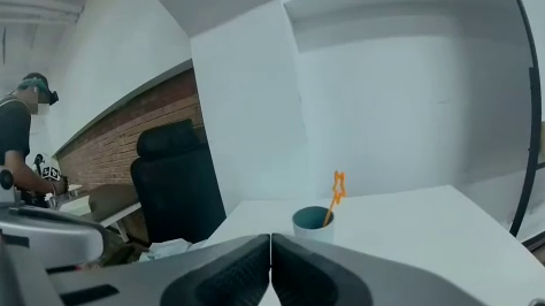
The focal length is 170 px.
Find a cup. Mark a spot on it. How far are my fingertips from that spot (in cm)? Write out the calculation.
Where the fingertips would meet: pixel (260, 233), depth ≈ 10.7 cm
Cup: pixel (308, 220), depth ≈ 33.8 cm
Forward = object depth − fingertip depth = 33.8 − 10.7 = 23.1 cm
Right of the fingertips ≈ 8.4 cm
Down from the fingertips ≈ 8.8 cm
Distance = √(forward² + right² + down²) = √(23.1² + 8.4² + 8.8²) = 26.1 cm
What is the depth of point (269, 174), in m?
0.64
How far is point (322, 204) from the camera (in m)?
0.56
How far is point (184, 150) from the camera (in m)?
0.80
